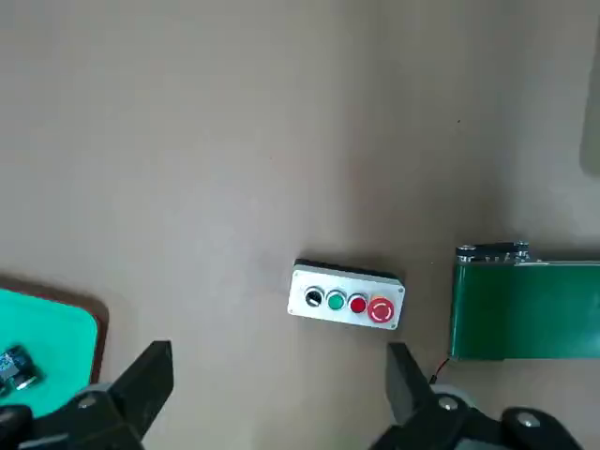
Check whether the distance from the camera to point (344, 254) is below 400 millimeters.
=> Nope.
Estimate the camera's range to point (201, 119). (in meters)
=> Somewhere near 0.57 meters.
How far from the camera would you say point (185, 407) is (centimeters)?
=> It's roughly 66 centimeters from the lens.
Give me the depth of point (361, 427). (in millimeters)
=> I'd estimate 660 millimeters.
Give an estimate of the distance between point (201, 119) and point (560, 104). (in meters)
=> It comes to 0.56 meters.
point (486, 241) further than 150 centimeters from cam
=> Nope.
